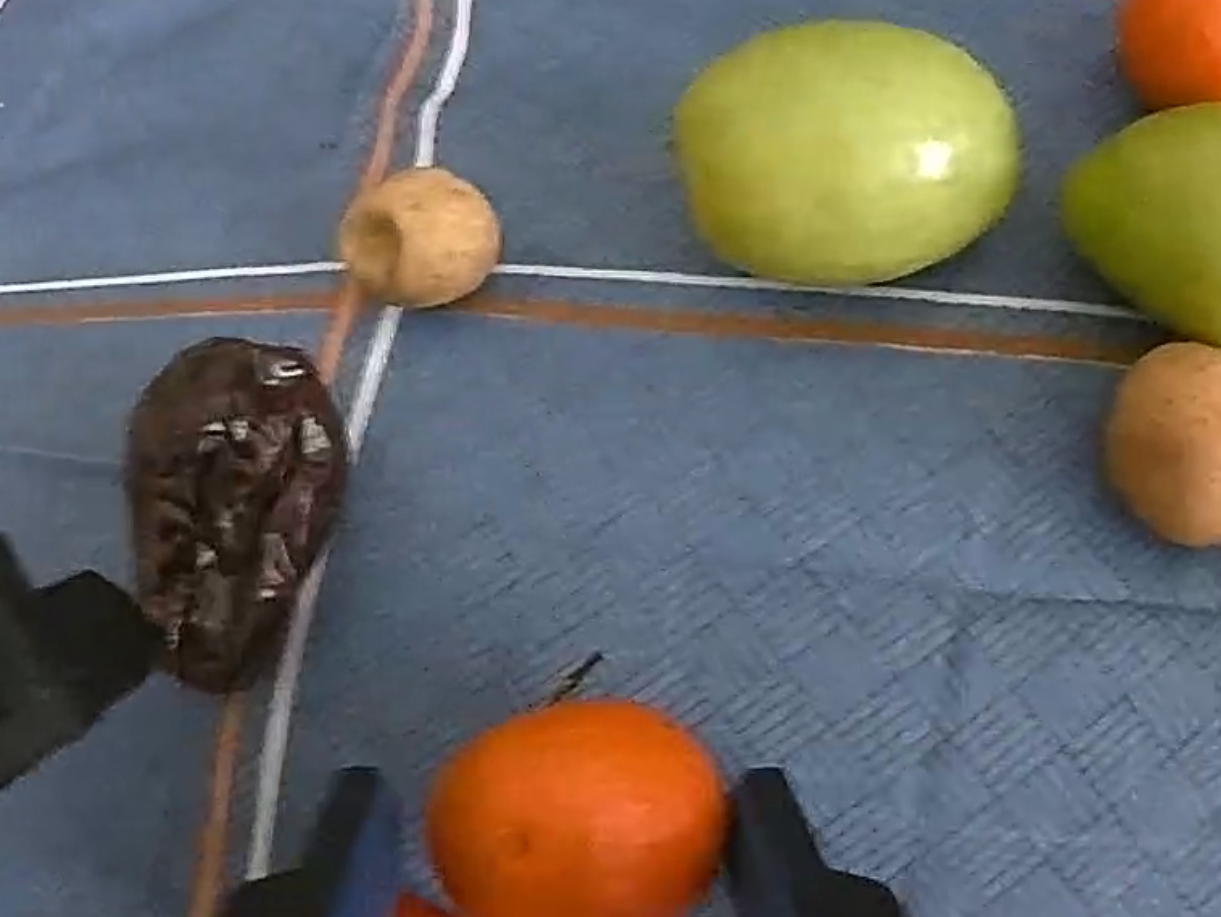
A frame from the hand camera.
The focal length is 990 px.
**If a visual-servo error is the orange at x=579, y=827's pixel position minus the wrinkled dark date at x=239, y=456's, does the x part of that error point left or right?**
Right.

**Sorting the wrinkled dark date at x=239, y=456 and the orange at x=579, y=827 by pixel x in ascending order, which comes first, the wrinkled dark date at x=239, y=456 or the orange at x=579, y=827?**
The wrinkled dark date.

